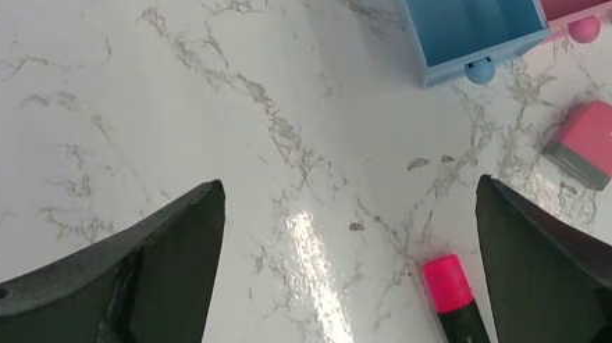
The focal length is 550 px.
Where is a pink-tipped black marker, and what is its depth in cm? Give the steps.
Pixel: (444, 274)
Endpoints: (448, 340), (485, 327)
Apparent size = √((485 − 448)² + (340 − 327)²) = 39 px
Real size ≈ 2.6 cm
Depth = focal length × real size ÷ apparent size = 550 × 2.6 ÷ 39 = 36.7 cm
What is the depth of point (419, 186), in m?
0.384
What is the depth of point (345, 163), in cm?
38.7
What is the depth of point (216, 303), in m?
0.381
